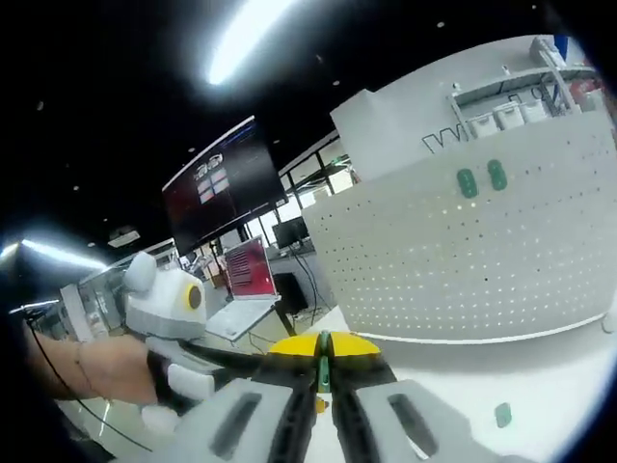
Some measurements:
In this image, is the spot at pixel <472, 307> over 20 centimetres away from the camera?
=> yes
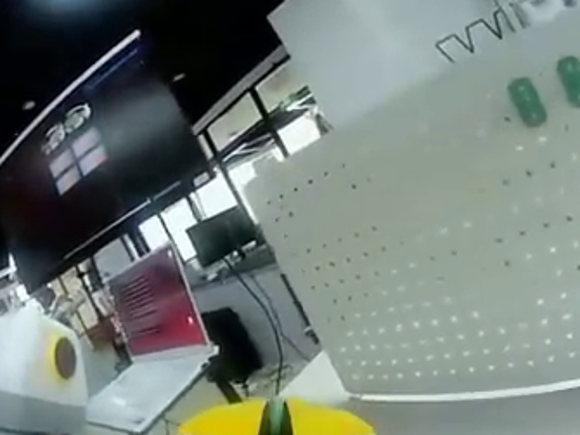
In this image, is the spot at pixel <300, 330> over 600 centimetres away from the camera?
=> no
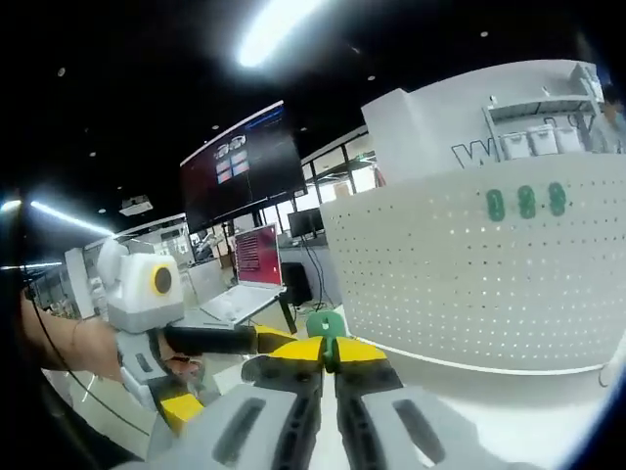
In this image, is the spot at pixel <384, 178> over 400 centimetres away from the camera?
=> no
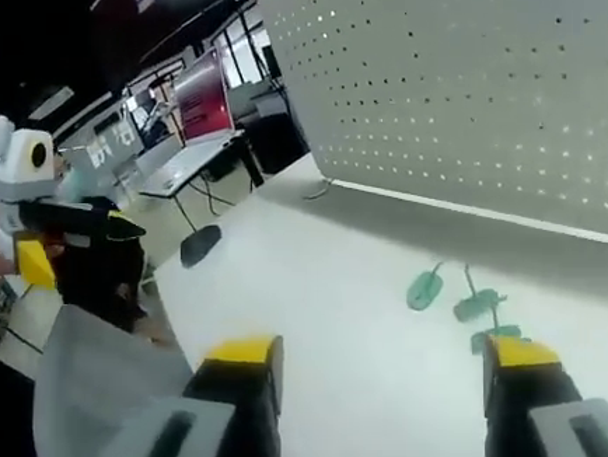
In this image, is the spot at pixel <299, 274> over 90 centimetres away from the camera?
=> no
